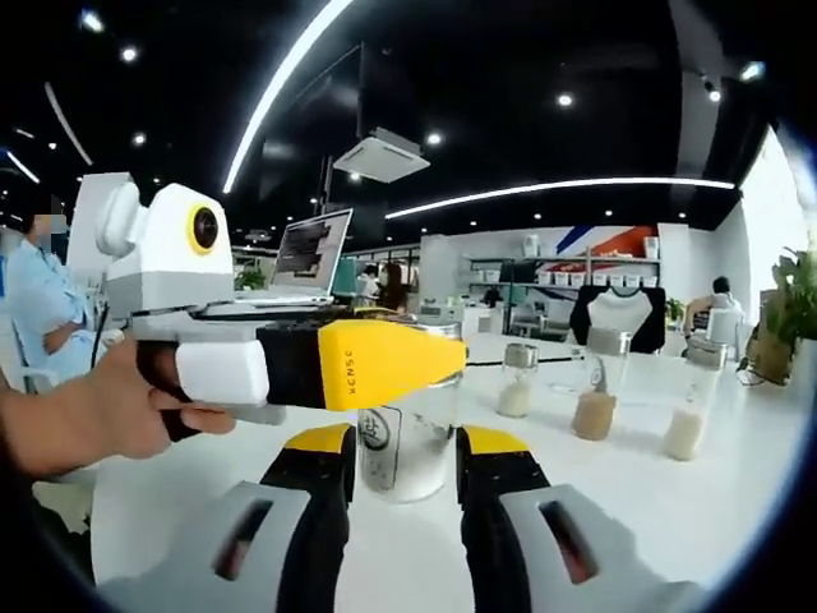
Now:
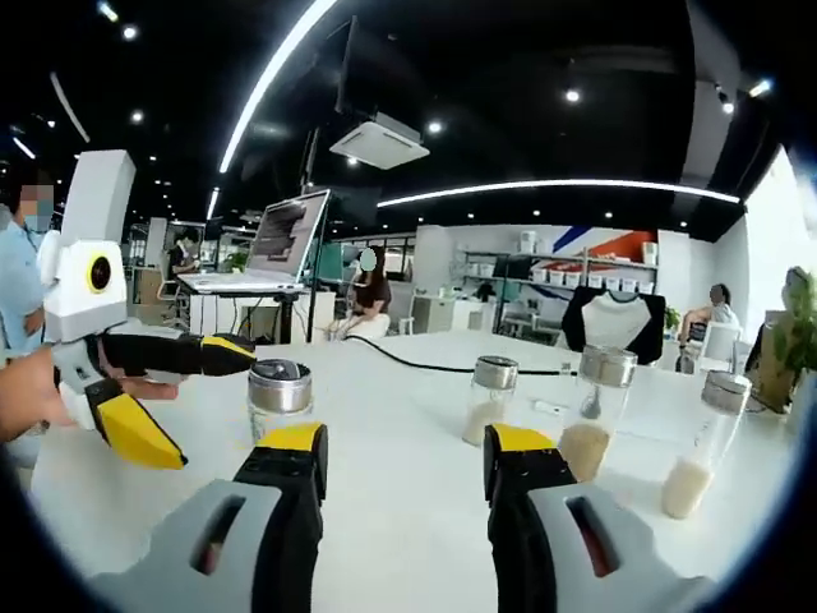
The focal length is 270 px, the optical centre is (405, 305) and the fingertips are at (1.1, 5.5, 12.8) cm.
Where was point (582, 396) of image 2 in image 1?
[591, 371]
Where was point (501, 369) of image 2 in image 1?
[524, 351]
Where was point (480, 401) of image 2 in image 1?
[508, 382]
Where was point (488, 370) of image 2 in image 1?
[513, 353]
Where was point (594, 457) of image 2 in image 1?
[605, 415]
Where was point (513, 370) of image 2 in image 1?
[535, 352]
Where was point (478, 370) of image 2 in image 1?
[505, 355]
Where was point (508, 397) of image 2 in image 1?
[532, 377]
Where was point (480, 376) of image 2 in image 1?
[507, 358]
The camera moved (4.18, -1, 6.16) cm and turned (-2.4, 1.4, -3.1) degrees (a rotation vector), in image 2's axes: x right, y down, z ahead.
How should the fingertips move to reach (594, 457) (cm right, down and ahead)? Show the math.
Match in image 1: (605, 415)
Lens distortion: too large to triangulate
Depth by eye ≈ 15.9 cm
Right of the camera ≈ 16.0 cm
Down from the camera ≈ 12.9 cm
From the fingertips = (right, down, depth) − fingertips = (16.0, 12.9, 15.9) − (1.1, 5.5, 12.8) = (14.9, 7.4, 3.1) cm
Is that point where the fingertips would close? no
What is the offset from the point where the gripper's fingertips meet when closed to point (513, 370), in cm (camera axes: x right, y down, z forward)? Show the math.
Match in image 1: (535, 352)
Lens distortion: small
With the camera's turn undone = (535, 352) rotated by (2.4, -1.4, 3.1) degrees = (524, 347)
Shift in y = 347 − 370 = -23 px
Pixels from centre = 347 − 305 = 42 px
Depth = (focal length × move down − pixels from centre × move ahead) ÷ shift = (270 × (-1) − 42 × 6.16) ÷ (-23) = (-270 − 258.72) ÷ (-23) = -528.72 ÷ (-23) = 23.0 cm
Right of the camera ≈ 9.9 cm
Down from the camera ≈ 6.0 cm
From the fingertips = (right, down, depth) − fingertips = (9.9, 6.0, 23.0) − (1.1, 5.5, 12.8) = (8.8, 0.5, 10.2) cm
Is that point where the fingertips would close? no
